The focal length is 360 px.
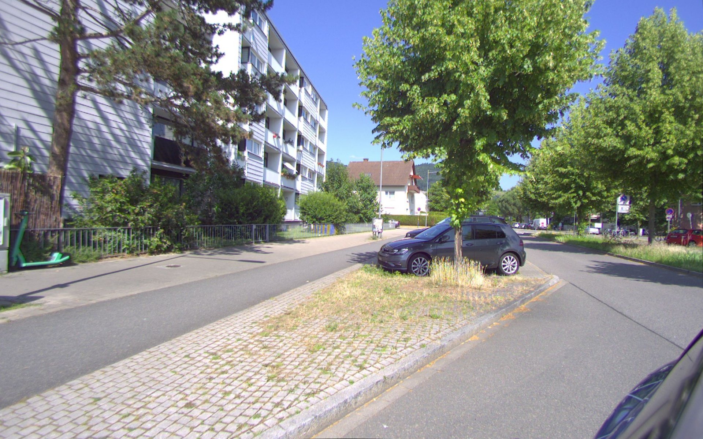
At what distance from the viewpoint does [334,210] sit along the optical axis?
24.4m

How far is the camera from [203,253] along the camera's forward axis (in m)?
11.3

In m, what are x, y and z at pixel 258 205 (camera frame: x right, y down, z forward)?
(-3.99, -0.43, 16.50)

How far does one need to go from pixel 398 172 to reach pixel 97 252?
57.8 metres

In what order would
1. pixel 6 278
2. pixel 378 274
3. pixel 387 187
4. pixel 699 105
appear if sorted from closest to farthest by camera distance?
pixel 6 278 < pixel 378 274 < pixel 699 105 < pixel 387 187

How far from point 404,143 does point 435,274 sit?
110 inches

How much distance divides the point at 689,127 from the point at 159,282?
18.0m

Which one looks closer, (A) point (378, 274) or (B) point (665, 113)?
(A) point (378, 274)

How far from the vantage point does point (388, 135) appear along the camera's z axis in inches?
304

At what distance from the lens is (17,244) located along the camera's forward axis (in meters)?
7.09

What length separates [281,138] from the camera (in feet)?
94.0

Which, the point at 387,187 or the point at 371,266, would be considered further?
the point at 387,187

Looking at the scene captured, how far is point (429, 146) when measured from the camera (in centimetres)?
715

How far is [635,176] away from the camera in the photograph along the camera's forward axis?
1585 centimetres

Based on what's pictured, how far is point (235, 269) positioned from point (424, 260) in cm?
496

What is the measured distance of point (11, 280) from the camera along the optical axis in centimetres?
632

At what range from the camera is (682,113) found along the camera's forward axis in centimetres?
1433

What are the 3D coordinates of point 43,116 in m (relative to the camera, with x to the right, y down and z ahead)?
(-10.68, -3.34, 12.80)

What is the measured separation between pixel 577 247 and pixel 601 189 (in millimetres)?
6888

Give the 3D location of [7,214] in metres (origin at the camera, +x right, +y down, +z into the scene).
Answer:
(-6.32, -0.01, 6.77)

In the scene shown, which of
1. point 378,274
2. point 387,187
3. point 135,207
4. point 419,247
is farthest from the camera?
point 387,187

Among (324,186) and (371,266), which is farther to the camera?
(324,186)

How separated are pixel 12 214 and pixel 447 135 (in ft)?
29.1
